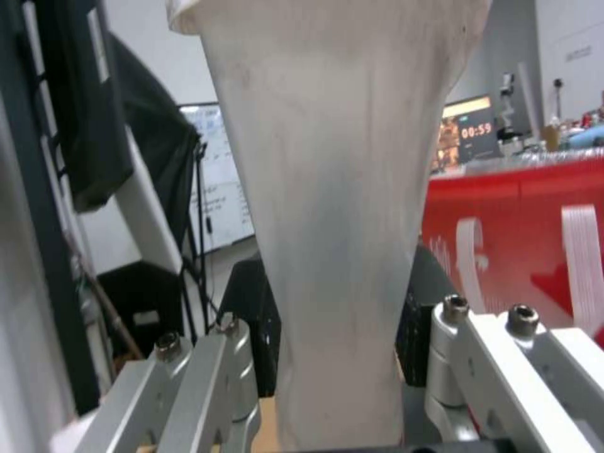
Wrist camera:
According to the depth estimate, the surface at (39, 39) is 63.5 centimeters from the camera.
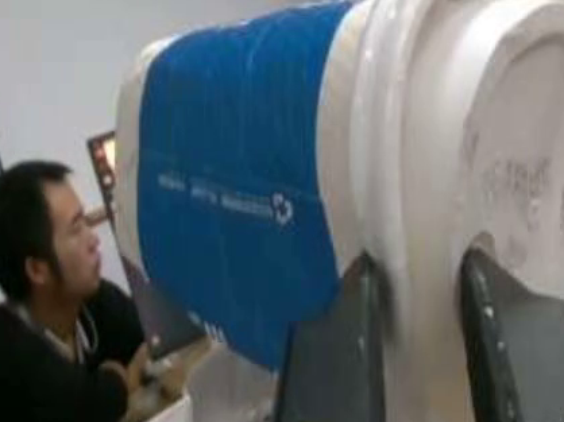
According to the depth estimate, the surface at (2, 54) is 305.1 centimeters from the camera.
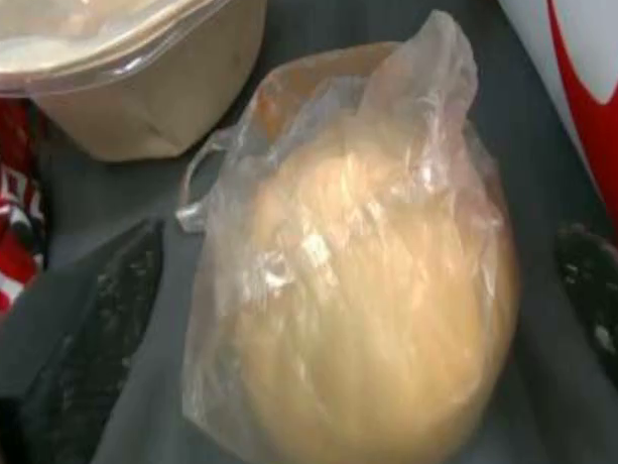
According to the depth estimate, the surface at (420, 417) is 10.3 centimeters from the camera.
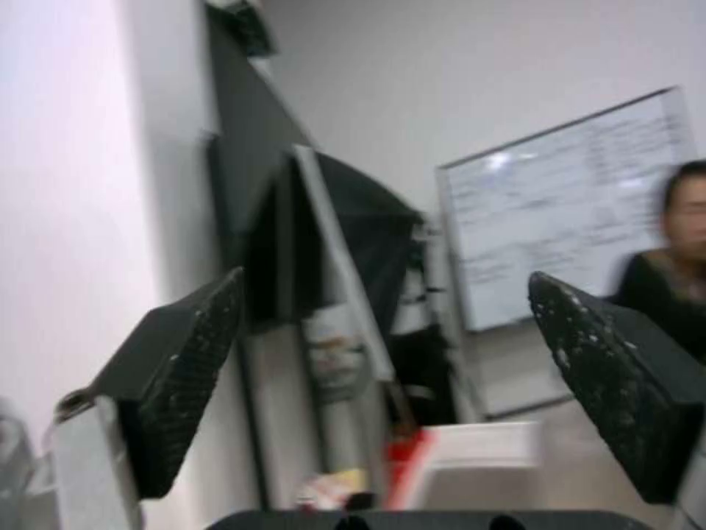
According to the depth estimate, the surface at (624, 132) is 229.7 centimeters from the camera.
